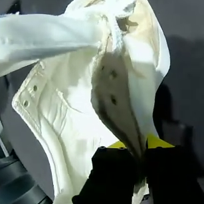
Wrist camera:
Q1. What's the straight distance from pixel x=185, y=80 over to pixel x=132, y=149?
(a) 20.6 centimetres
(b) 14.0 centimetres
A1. (b)

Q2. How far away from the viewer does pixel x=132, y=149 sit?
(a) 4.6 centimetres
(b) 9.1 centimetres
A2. (b)

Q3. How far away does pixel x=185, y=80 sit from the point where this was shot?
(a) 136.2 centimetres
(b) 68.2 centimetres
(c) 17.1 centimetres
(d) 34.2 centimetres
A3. (c)

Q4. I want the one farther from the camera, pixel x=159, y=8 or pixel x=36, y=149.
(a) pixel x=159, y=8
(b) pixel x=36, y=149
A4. (b)

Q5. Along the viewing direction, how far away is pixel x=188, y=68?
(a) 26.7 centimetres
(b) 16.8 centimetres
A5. (b)

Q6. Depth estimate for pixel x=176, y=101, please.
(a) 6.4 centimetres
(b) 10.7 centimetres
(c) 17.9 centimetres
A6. (c)

